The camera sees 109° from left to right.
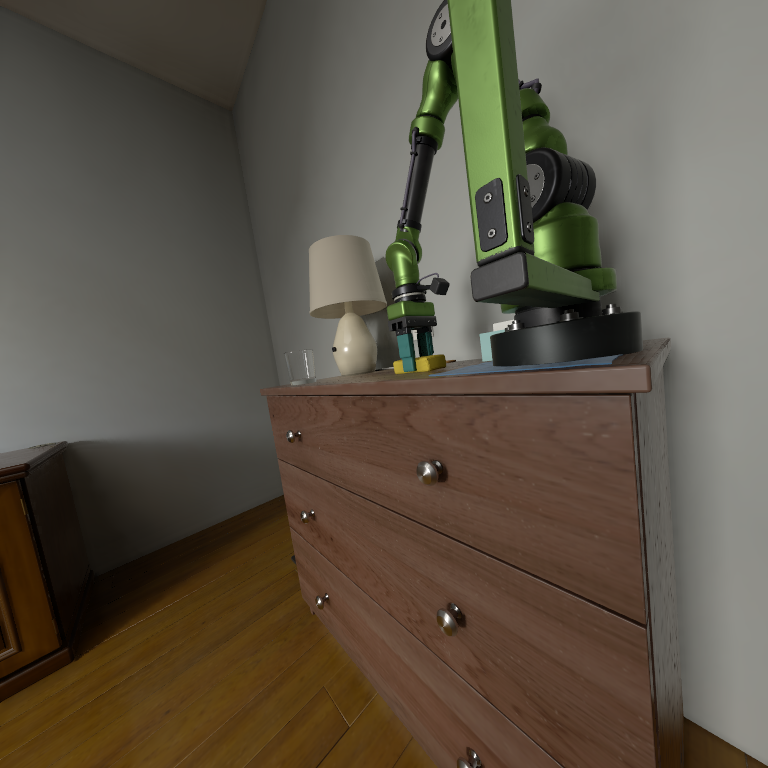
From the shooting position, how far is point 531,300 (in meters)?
0.241

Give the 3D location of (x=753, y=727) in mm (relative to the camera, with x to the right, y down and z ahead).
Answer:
(684, 636, 502)

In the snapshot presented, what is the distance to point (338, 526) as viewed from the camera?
2.109 feet

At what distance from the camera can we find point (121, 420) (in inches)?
54.69

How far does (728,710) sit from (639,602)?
68.1 cm

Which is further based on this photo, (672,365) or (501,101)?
(672,365)

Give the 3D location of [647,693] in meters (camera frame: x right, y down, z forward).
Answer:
(0.238, 0.280, 0.245)

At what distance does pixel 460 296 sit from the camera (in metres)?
0.796

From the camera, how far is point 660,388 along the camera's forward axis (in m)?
0.443

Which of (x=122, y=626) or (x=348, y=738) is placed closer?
(x=348, y=738)

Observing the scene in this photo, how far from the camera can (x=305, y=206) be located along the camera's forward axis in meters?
1.324

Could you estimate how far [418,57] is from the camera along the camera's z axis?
774 millimetres

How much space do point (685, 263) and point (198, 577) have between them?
1.874 metres

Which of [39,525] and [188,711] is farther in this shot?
[39,525]

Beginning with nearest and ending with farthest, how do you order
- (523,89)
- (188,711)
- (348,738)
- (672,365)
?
(523,89)
(672,365)
(348,738)
(188,711)

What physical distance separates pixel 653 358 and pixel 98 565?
2.152 meters

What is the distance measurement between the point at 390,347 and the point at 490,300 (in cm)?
84.1

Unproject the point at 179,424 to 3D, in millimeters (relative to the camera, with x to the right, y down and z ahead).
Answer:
(-1167, 231, 1546)

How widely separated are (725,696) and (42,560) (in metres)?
1.776

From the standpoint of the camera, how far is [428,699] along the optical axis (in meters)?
0.490

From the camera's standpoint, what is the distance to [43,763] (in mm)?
646

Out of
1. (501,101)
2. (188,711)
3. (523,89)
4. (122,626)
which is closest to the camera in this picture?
(501,101)

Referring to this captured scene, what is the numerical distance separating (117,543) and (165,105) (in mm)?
2410
